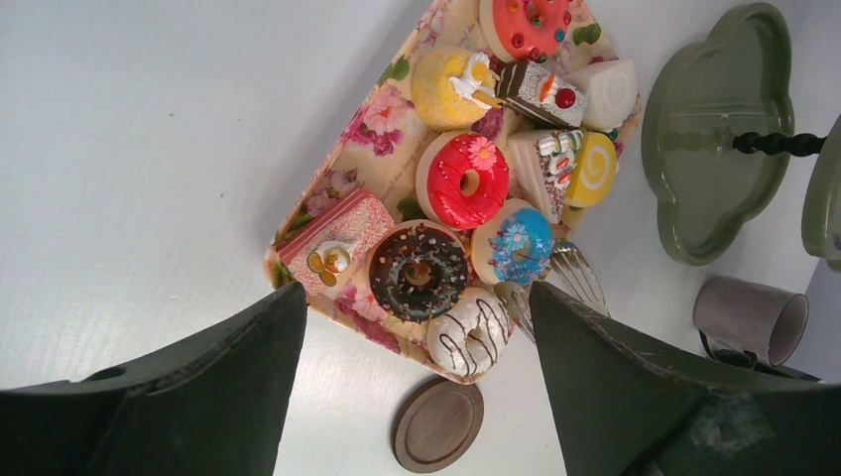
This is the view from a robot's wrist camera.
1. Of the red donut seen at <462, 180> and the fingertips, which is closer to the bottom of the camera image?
The fingertips are closer to the bottom edge than the red donut seen at <462, 180>.
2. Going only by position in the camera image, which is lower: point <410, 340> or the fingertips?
Point <410, 340> is lower in the camera image.
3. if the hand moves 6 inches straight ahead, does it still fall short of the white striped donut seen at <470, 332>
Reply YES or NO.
NO.
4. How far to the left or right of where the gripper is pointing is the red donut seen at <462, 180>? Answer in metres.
For the fingers to line up with the red donut seen at <462, 180>, the hand should shift 0.029 metres right.
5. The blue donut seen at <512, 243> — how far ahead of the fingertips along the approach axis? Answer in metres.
To be level with the blue donut seen at <512, 243>, the gripper must still advance 0.114 metres.
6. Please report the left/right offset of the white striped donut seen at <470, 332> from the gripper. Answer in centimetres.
Seen from the wrist camera, the white striped donut seen at <470, 332> is offset from the fingertips by 3.8 centimetres right.
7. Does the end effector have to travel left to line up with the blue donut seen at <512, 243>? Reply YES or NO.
NO.
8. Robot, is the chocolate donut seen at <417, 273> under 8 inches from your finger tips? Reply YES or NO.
YES.
